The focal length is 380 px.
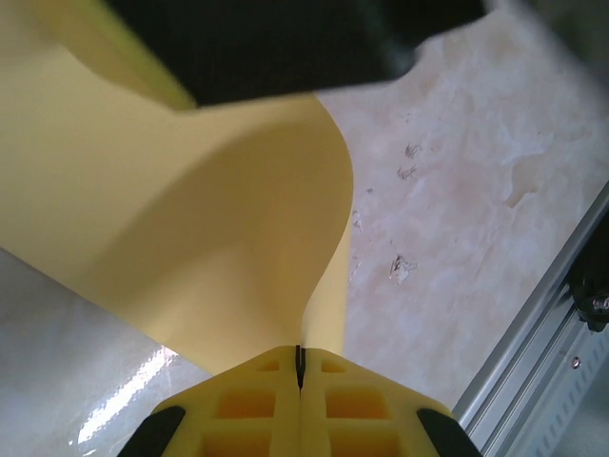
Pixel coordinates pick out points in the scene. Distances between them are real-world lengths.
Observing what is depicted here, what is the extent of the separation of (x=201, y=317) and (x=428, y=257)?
0.387 ft

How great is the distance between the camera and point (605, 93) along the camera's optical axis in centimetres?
26.6

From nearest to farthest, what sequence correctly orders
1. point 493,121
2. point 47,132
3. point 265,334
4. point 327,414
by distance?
1. point 327,414
2. point 47,132
3. point 265,334
4. point 493,121

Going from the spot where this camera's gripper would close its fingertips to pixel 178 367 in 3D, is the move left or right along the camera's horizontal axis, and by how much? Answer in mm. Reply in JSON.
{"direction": "left", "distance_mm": 43}

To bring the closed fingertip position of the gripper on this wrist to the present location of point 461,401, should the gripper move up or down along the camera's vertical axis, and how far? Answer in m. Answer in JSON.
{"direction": "down", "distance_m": 0.069}

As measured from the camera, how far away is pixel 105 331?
0.12 m

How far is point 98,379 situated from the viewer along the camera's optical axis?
119 millimetres

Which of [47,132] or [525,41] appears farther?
[525,41]

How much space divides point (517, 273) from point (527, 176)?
2.42 inches

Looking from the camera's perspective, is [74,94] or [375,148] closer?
[74,94]

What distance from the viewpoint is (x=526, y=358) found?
261 mm

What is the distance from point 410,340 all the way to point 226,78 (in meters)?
0.17

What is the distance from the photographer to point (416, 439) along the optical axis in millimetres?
56

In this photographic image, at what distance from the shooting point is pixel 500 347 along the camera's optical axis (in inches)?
9.47

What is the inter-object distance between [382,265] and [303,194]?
54mm

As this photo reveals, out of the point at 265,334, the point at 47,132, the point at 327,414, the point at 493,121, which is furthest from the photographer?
the point at 493,121

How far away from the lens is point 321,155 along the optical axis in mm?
153

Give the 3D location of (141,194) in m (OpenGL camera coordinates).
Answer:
(-0.050, 0.012, -0.119)

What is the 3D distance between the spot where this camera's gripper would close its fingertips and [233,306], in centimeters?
5.5

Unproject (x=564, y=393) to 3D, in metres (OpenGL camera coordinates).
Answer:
(0.214, -0.130, -0.297)

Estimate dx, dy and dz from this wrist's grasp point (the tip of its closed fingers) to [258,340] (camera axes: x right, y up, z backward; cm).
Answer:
(-1.7, -0.9, -5.6)

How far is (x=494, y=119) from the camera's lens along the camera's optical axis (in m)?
0.20

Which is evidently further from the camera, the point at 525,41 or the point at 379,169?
the point at 525,41

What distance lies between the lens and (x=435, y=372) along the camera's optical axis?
0.21m

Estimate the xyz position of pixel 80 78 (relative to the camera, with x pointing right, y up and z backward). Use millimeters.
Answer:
(-62, 44, -105)

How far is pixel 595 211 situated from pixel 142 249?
323 mm

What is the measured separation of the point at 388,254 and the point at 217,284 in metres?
0.08
